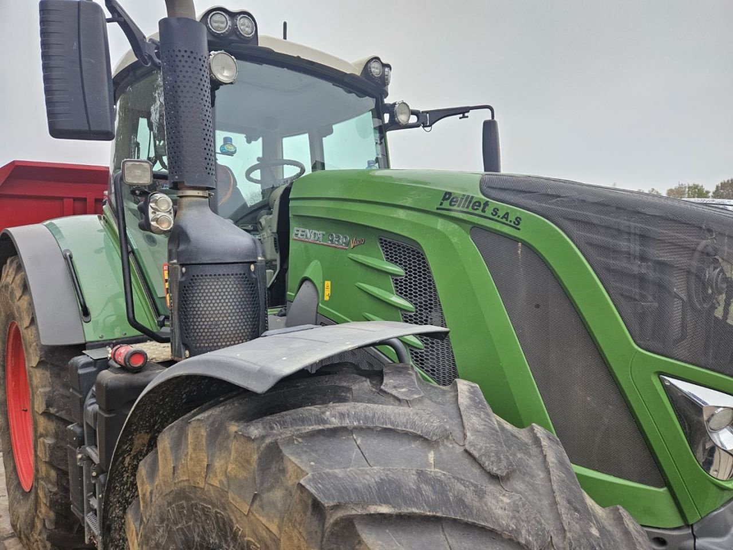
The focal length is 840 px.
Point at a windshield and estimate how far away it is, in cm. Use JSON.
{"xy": [260, 133], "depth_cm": 430.6}
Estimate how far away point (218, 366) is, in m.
2.763
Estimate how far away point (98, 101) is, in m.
3.155
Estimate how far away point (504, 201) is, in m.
3.167
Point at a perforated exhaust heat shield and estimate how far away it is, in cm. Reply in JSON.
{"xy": [187, 102], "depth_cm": 334.8}
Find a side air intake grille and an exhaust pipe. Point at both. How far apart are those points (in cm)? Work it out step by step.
Side air intake grille: pixel (567, 364), depth ≈ 301.6 cm
Exhaust pipe: pixel (199, 232), depth ≈ 338.2 cm
Difference in the image plane ≈ 148.4 cm
Depth difference = 338.2 - 301.6 = 36.6 cm
Total distance = sqrt(difference in the image plane^2 + depth difference^2) = sqrt(148.4^2 + 36.6^2) = 152.8 cm
